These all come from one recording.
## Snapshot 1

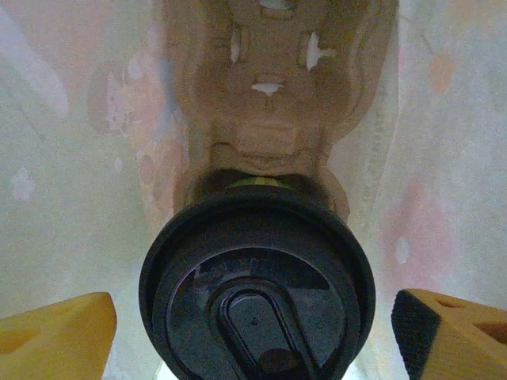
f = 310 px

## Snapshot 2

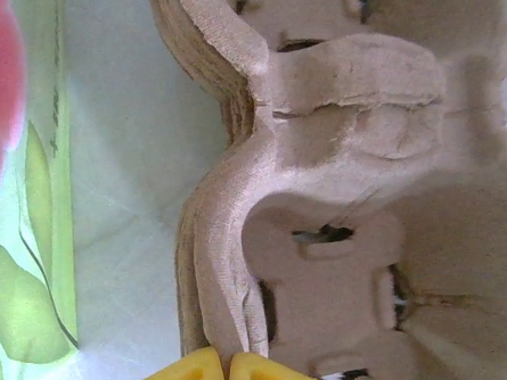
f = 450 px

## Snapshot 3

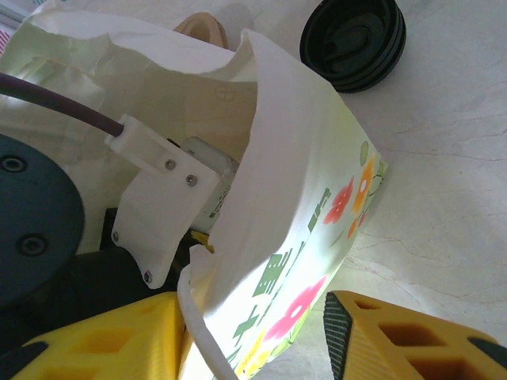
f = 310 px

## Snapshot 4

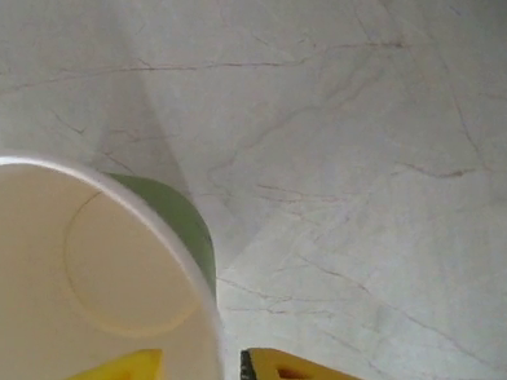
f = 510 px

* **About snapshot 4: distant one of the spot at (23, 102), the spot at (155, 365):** The spot at (23, 102)
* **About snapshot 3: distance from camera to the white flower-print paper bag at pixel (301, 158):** 94 mm
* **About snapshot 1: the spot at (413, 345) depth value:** 84 mm
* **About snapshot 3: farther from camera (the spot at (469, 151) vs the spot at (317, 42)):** The spot at (317, 42)
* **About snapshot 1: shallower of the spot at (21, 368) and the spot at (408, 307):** The spot at (21, 368)
